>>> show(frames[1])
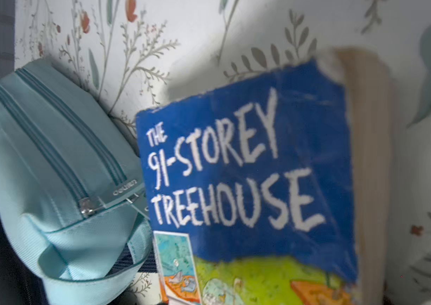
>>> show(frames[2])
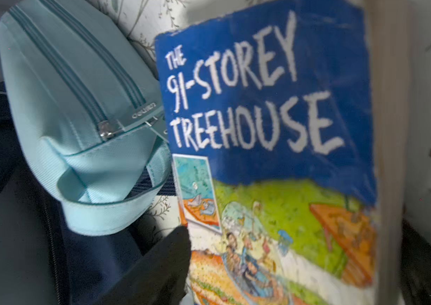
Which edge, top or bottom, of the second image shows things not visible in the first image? bottom
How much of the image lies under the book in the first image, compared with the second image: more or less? less
